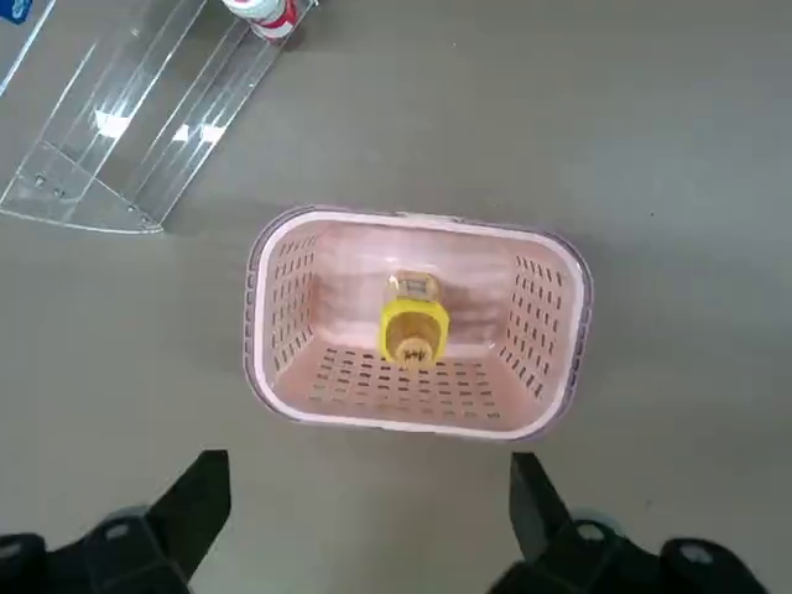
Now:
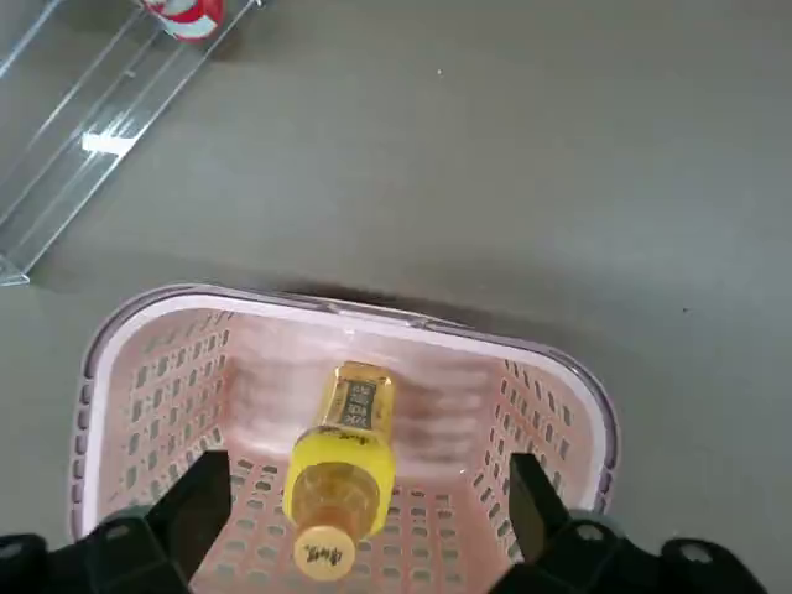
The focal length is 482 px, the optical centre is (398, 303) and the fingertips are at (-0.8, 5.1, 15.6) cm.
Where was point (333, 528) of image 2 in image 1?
[418, 339]
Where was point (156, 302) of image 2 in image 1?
[290, 219]
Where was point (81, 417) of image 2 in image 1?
[248, 296]
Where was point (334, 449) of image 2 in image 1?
[410, 305]
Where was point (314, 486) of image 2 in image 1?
[402, 323]
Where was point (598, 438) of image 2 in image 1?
[579, 288]
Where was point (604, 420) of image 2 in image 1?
[582, 275]
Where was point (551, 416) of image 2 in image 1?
[549, 285]
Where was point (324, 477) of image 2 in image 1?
[406, 319]
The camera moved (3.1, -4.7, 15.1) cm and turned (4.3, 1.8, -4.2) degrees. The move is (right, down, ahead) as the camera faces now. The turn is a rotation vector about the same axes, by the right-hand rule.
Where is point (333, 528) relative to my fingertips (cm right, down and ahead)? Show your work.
Match in image 1: (418, 339)
Lens distortion: small
Corrected for the turn = (418, 339) rotated by (-4.3, -1.8, 4.2) degrees = (399, 376)
Shift in y = 376 − 528 = -152 px
Pixels from centre = 376 − 303 = 73 px
Depth = (focal length × move down − pixels from centre × move ahead) ÷ shift = (482 × (-4.7) − 73 × 15.1) ÷ (-152) = (-2265.4 − 1102.3) ÷ (-152) = -3367.7 ÷ (-152) = 22.2 cm
Right of the camera = (x − centre x) × depth ÷ focal length = (333 − 398) × 22.2 ÷ 482 = -3.0 cm
Down from the camera = (y − centre y) × depth ÷ focal length = (528 − 303) × 22.2 ÷ 482 = 10.4 cm
From the fingertips = (right, down, depth) − fingertips = (-3.0, 10.4, 22.2) − (-0.8, 5.1, 15.6) = (-2.2, 5.3, 6.6) cm
If I closed now, would that point be between the fingertips? no
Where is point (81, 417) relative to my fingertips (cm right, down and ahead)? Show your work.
Match in image 1: (248, 296)
Lens distortion: small
Corrected for the turn = (248, 296) rotated by (-4.3, -1.8, 4.2) degrees = (231, 321)
Shift in x = 231 − 81 = 150 px
Pixels from centre = 231 − 398 = -167 px
Depth = (focal length × move right − pixels from centre × move ahead) ÷ shift = (482 × 3.1 − (-167) × 15.1) ÷ 150 = (1494.2 − (-2521.7)) ÷ 150 = 4015.9 ÷ 150 = 26.8 cm
Right of the camera ≈ -17.9 cm
Down from the camera ≈ 6.4 cm
From the fingertips = (right, down, depth) − fingertips = (-17.9, 6.4, 26.8) − (-0.8, 5.1, 15.6) = (-17.1, 1.3, 11.2) cm
If I closed now, would that point be between the fingertips? no
